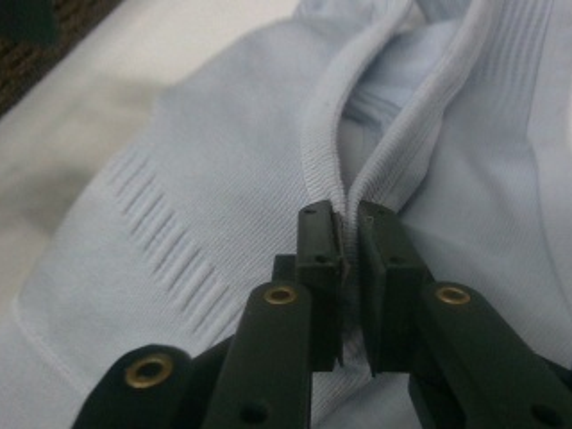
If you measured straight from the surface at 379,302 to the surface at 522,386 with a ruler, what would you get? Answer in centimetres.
3.0 centimetres.
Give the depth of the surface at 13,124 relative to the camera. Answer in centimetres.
30.3 centimetres.
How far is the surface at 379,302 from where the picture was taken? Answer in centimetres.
7.6 centimetres.
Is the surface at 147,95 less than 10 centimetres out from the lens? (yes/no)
No.
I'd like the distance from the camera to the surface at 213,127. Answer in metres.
0.143 metres.
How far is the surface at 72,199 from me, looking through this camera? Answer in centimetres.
23.8 centimetres.
